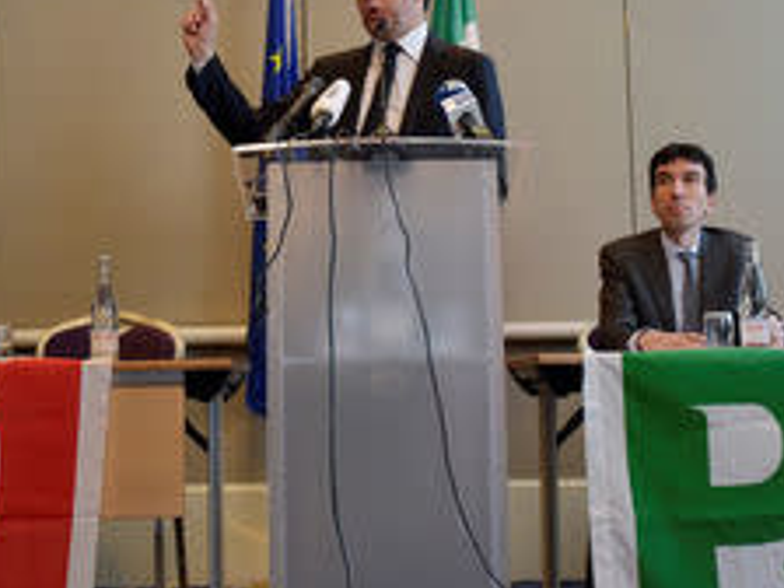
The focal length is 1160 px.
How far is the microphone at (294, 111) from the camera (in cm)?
196.8
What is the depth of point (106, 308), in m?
2.562
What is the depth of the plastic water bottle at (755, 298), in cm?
248.8
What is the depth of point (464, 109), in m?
1.951
